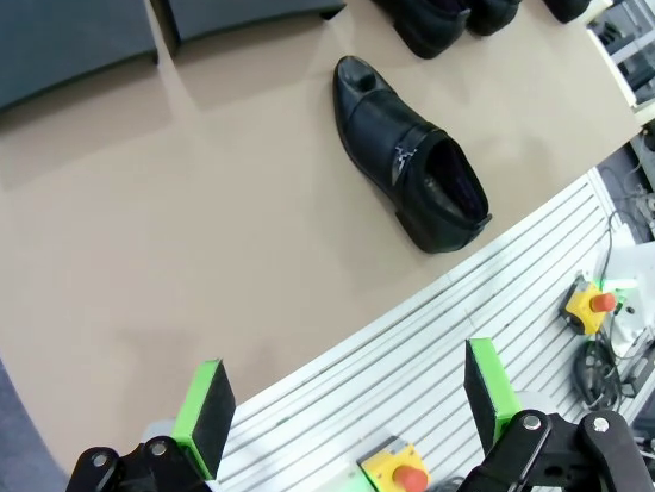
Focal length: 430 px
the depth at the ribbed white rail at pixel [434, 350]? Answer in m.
It's roughly 0.660 meters from the lens.

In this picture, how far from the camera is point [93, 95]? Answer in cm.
42.8 centimeters, roughly.

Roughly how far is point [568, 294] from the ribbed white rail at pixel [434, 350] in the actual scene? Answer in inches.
Somewhere around 13.5 inches.

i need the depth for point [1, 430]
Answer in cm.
Around 94.2 centimeters.

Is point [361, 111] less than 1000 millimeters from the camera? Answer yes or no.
yes

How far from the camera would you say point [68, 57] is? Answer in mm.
The depth is 361 millimeters.

